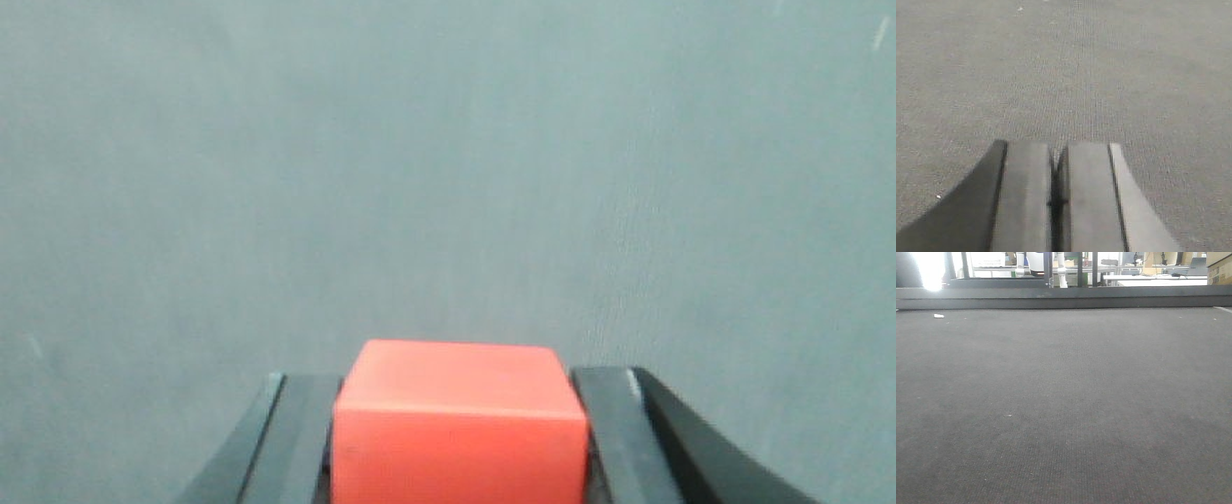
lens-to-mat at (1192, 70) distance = 58.5 centimeters
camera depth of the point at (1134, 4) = 82.2 centimeters
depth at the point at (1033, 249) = 8.2 centimeters
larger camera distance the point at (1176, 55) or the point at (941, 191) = the point at (1176, 55)
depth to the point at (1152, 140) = 43.6 centimeters
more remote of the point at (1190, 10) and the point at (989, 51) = the point at (1190, 10)
